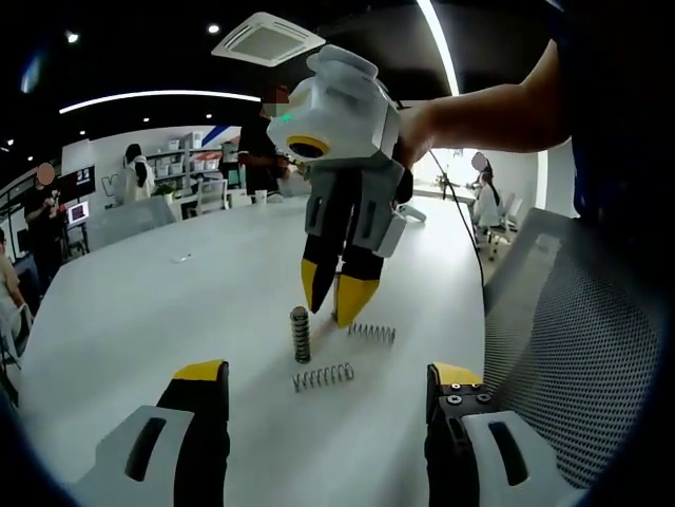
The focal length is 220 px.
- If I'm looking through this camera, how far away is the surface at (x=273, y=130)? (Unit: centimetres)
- The surface at (x=273, y=130) sits about 12.4 centimetres away.
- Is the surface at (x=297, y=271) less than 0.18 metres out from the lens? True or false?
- false
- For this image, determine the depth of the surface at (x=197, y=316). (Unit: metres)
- The depth is 0.255 metres.
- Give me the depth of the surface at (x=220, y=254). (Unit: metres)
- I'd estimate 0.476 metres.
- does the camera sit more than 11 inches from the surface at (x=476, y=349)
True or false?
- false
